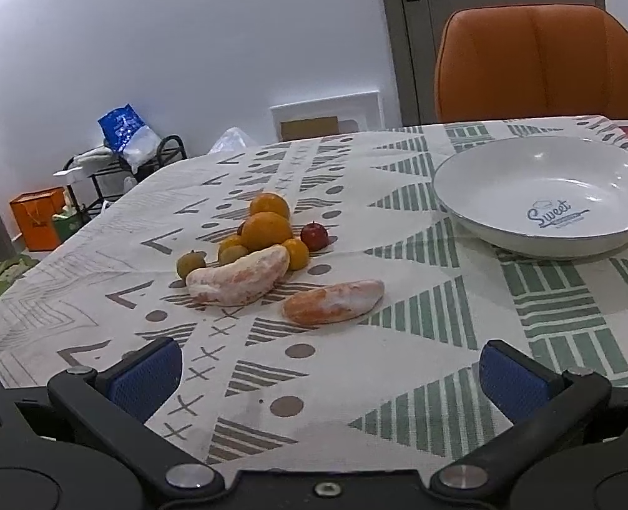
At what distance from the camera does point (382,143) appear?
60.1 cm
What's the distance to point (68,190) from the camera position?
214.3 cm
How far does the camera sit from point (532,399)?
10.0 cm
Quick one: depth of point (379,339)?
28.5 cm
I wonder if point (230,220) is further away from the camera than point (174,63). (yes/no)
no
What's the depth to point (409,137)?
60.9 cm
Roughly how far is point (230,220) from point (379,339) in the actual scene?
24.9 cm
